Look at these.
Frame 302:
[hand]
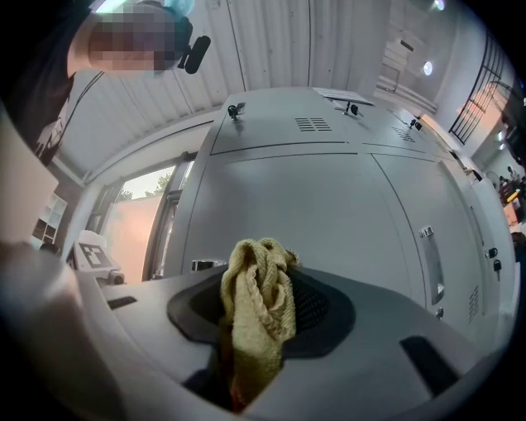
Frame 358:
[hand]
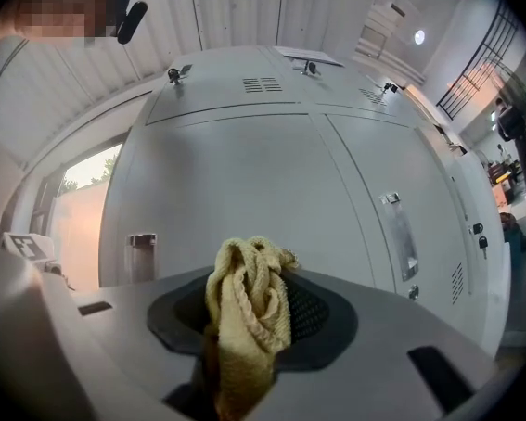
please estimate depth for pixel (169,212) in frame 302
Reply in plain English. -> The camera is 110.6 centimeters from pixel (169,212) in frame 302.
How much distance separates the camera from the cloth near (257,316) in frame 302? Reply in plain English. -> 6.0 centimeters from the camera.
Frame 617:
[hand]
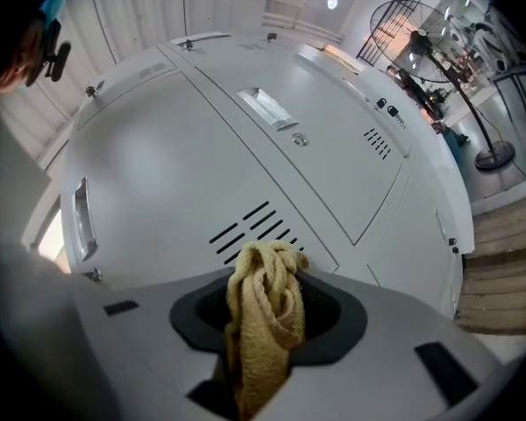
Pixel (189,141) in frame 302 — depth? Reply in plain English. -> Estimated at 133.5 centimeters.
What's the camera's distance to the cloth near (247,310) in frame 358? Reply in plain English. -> Depth: 6.4 centimeters.
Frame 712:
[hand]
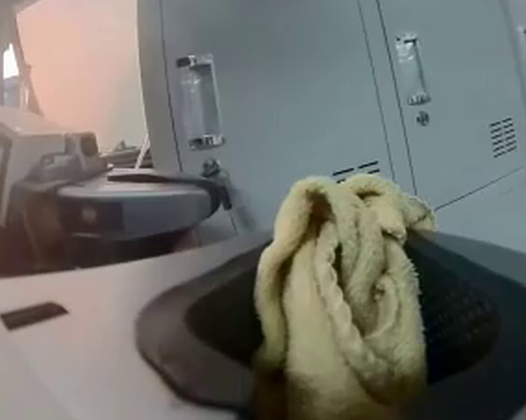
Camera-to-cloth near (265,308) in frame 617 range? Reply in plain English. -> Roughly 7.1 centimeters.
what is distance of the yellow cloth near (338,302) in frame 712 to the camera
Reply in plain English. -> About 7.9 centimeters.
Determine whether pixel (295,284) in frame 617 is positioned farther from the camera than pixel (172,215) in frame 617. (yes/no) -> no
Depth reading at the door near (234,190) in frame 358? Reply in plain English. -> It's roughly 13.6 centimeters from the lens.
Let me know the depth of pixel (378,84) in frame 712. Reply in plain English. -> Roughly 32.3 centimeters from the viewpoint.
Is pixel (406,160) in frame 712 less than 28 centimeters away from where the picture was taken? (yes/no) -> no
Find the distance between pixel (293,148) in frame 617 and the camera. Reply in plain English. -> That's 14.8 centimeters.
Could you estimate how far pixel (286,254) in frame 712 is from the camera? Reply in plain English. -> About 8.4 centimeters.
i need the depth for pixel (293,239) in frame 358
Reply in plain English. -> 12.6 centimeters from the camera.
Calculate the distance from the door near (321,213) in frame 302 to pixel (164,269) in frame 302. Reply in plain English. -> roughly 20.1 centimeters
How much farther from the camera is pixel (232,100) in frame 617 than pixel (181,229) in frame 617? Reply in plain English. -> Around 4.5 centimeters, I think.
